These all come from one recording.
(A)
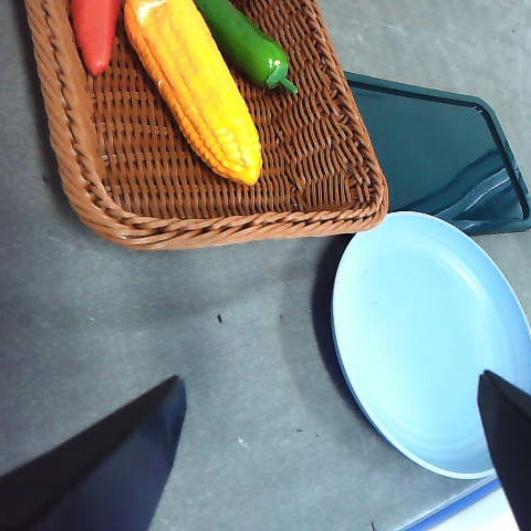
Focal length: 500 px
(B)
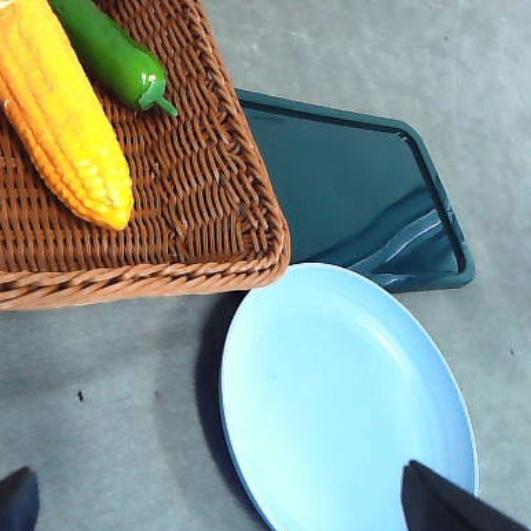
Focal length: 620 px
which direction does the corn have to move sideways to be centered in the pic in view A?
right
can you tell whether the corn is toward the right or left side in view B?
left
